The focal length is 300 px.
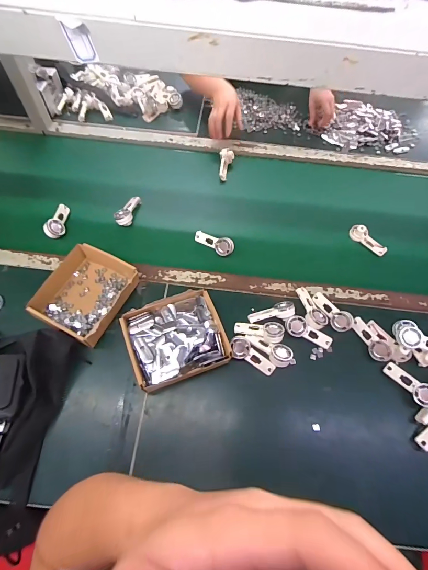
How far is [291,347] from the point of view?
1.886ft

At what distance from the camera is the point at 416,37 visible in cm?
27.8

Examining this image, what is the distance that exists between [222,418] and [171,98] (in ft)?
2.898

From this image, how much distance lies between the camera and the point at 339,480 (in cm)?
49.7

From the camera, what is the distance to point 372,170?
0.813 m

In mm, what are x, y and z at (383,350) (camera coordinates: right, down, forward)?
(319, 123, 565)

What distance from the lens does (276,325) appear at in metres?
0.579

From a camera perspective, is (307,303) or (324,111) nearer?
(307,303)

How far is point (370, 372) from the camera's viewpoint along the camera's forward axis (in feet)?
1.861

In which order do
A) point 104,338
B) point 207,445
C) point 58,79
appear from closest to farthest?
point 207,445 < point 104,338 < point 58,79

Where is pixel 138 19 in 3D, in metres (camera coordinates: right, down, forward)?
(-0.071, -0.250, 0.281)

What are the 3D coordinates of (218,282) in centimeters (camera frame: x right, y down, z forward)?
(1.1, -0.5, 64.9)

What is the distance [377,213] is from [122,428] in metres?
0.819

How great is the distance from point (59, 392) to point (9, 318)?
7.39 inches

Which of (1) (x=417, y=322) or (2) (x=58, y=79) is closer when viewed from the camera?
(1) (x=417, y=322)

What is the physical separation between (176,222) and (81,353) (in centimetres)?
38.9

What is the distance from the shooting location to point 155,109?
0.880m

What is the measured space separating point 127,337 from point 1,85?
828 mm

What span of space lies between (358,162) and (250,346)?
2.041 feet

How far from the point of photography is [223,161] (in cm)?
79.7

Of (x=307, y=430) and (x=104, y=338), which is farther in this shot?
(x=104, y=338)

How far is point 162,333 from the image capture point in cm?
54.6

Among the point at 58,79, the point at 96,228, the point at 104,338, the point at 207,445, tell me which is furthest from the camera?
the point at 58,79
